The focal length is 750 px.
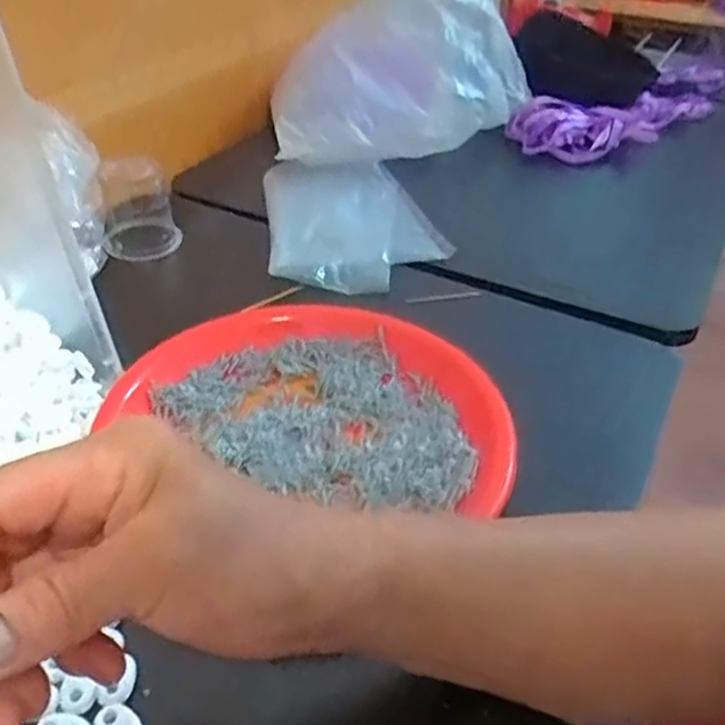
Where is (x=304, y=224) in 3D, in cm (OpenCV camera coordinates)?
(-4.9, -11.6, 62.3)

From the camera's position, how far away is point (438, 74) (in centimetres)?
74.2

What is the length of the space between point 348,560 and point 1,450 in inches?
9.54

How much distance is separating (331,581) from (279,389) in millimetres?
239

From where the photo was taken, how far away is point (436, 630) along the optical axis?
0.897ft

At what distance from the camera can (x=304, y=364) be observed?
49.5 cm

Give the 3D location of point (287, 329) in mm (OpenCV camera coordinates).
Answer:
(-51, -23, 508)

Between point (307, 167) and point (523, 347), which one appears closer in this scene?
point (523, 347)

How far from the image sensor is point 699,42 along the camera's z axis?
1.545 m

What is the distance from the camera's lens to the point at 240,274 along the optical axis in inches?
26.35

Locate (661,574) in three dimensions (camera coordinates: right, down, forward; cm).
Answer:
(12.2, 8.6, 30.8)

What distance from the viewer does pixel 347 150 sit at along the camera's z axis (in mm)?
698

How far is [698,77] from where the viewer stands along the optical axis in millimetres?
1066

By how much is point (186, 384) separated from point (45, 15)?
566mm

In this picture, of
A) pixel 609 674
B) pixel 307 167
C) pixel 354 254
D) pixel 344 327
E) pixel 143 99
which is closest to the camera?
pixel 609 674

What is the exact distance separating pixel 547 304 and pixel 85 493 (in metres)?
0.425

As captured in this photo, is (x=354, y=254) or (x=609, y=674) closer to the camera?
(x=609, y=674)

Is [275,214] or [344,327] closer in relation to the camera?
[344,327]

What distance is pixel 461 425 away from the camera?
449 millimetres

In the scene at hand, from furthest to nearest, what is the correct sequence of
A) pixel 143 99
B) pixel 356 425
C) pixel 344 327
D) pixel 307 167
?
pixel 143 99
pixel 307 167
pixel 344 327
pixel 356 425

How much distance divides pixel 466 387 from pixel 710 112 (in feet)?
2.142

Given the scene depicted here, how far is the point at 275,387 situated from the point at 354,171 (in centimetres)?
31.1

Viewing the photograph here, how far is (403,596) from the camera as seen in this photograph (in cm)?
26.4
